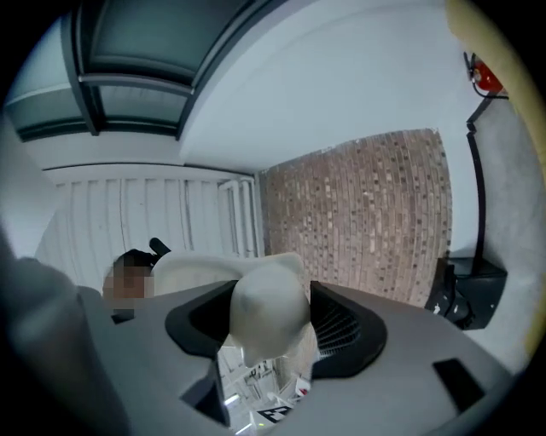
Question: I want to know how far the spot at pixel (361, 182) is from the camera.
Answer: 1.016 meters

Question: I want to know how far the spot at pixel (159, 229) is from the camera.
Answer: 1.215 meters

Question: I want to know how far the spot at pixel (342, 148) is from the camera.
Answer: 1.087 meters

Question: I want to know how far the spot at pixel (162, 170) is from the camera.
Answer: 1.084 meters

Question: I want to know how far the spot at pixel (212, 134) is from the camera.
Answer: 0.850 meters

Question: I want to know how far the spot at pixel (182, 124) is from the camera.
Answer: 0.921 meters

Question: Measure the straight-line distance from the spot at pixel (361, 182) to the spot at pixel (212, 134).
Answer: 1.331 meters

